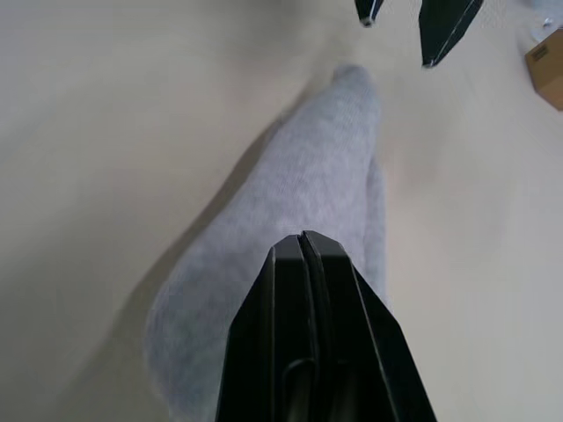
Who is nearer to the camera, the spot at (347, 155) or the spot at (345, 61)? The nearer one is the spot at (347, 155).
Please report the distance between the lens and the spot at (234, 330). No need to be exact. About 0.06 m from the camera.
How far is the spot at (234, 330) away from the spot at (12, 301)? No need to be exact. Approximately 0.08 m.
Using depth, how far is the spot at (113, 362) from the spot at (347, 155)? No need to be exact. Looks like 0.13 m.
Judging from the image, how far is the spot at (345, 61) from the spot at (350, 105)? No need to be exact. It comes to 0.07 m.
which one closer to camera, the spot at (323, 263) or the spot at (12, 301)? The spot at (323, 263) is nearer.
